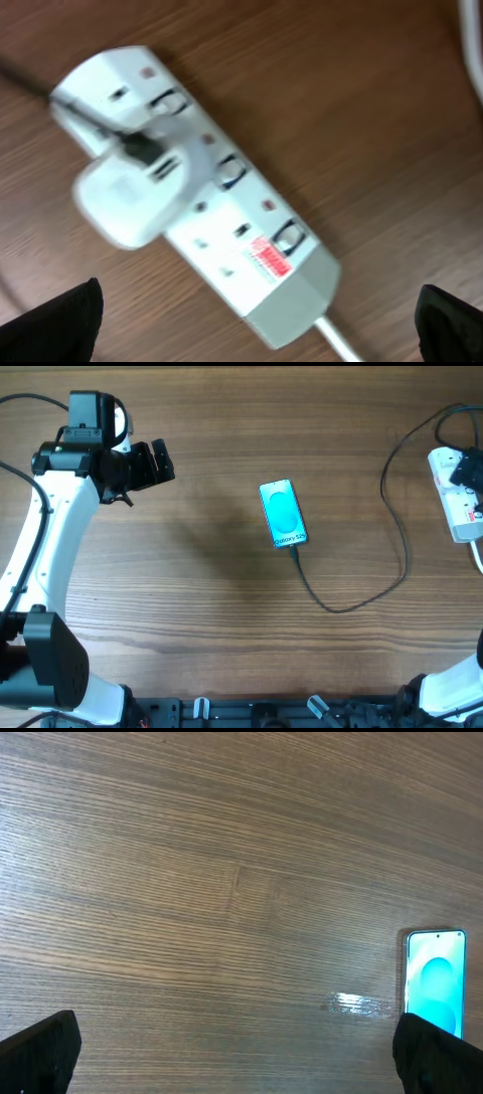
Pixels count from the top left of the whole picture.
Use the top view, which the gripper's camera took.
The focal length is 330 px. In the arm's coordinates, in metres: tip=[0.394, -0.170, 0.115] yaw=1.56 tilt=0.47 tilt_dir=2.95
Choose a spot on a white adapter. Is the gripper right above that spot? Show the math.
White adapter: at (130, 197)
Spot straight below the gripper: (244, 244)
Offset right in the image ~ -0.056 m
Offset up in the image ~ 0.028 m
Image right, in the arm's axes = (cos(yaw), sin(yaw)) = (cos(1.56), sin(1.56)) = (0.011, 1.000)
Image up, in the arm's axes = (-sin(yaw), cos(yaw)) = (-1.000, 0.011)
Move = offset right * image right + offset up * image up = -0.056 * (0.011, 1.000) + 0.028 * (-1.000, 0.011) = (-0.029, -0.056) m
New position = tip + move = (0.394, -0.170) + (-0.029, -0.056) = (0.365, -0.226) m
Distance to move = sqrt((-0.029)**2 + (-0.056)**2) = 0.063 m
Lined up (within 0.02 m)? 0.063 >= 0.02, so no
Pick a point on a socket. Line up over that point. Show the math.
Socket: at (241, 221)
Spot straight below the gripper: (244, 244)
Offset right in the image ~ -0.001 m
Offset up in the image ~ 0.014 m
Image right, in the arm's axes = (cos(yaw), sin(yaw)) = (cos(1.56), sin(1.56)) = (0.011, 1.000)
Image up, in the arm's axes = (-sin(yaw), cos(yaw)) = (-1.000, 0.011)
Move = offset right * image right + offset up * image up = -0.001 * (0.011, 1.000) + 0.014 * (-1.000, 0.011) = (-0.014, -0.001) m
New position = tip + move = (0.394, -0.170) + (-0.014, -0.001) = (0.380, -0.171) m
Distance to move = sqrt((-0.014)**2 + (-0.001)**2) = 0.014 m
Lined up before the move (within 0.02 m)? 0.014 < 0.02, so yes
